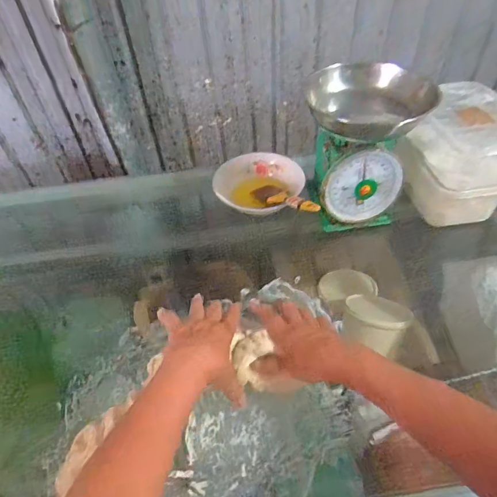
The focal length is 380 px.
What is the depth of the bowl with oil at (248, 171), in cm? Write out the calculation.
Edges: (211, 182), (305, 182)
Actual span: about 18.2 cm
Span in pixels = 305 - 211 = 94 px
Distance from the camera = focal length * actual span / span in pixels = 380 * 18.2 / 94 = 73.6 cm
